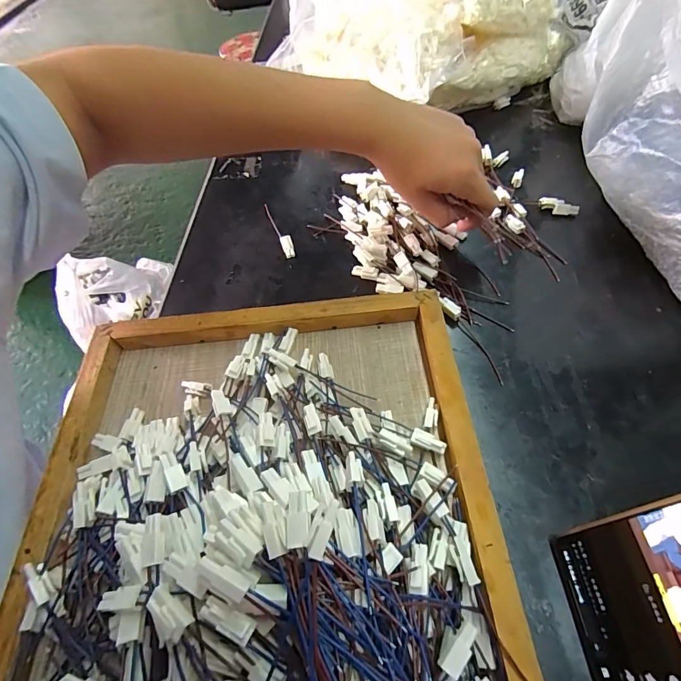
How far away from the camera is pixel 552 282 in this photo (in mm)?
488

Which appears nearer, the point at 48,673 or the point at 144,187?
the point at 48,673

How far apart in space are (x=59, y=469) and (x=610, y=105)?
556 mm

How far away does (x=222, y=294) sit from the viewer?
402 millimetres

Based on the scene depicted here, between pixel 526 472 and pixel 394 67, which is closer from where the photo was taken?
pixel 526 472

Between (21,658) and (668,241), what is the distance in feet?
1.825

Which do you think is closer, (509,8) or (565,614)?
(565,614)

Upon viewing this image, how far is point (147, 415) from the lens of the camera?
323 millimetres

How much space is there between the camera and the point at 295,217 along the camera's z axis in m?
0.468

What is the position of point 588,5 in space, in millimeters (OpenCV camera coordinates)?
(351, -469, 555)

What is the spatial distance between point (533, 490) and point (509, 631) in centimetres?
9.3

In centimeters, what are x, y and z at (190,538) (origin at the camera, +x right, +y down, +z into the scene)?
(-7.9, 10.5, 21.1)

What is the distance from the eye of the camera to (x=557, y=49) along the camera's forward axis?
0.584 meters

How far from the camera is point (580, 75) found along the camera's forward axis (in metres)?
0.498

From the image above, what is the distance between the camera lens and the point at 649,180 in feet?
1.149

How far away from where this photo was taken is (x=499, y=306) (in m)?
0.364

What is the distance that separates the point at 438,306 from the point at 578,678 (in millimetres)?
259

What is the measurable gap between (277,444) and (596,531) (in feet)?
0.639

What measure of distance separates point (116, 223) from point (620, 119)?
2027 millimetres

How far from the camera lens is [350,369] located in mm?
333

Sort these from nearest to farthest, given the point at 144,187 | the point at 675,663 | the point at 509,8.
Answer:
the point at 675,663, the point at 509,8, the point at 144,187

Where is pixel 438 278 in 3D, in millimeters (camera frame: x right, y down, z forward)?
(97, -59, 385)

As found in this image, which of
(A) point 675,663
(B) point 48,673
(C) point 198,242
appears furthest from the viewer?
(C) point 198,242
